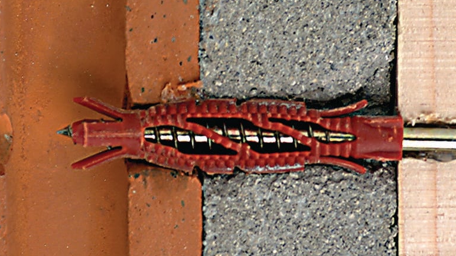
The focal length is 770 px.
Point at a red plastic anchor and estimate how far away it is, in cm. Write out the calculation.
Position in the image: (237, 137)
Endpoints: (58, 131), (401, 139)
Apparent size = sqrt((401 - 58)^2 + (139 - 131)^2) = 343 px
Real size: about 6.2 cm
Distance = focal length * real size / apparent size = 770 * 6.2 / 343 = 13.9 cm
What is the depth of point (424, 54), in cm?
14.6
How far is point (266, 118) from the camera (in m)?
0.139
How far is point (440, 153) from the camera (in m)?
0.147
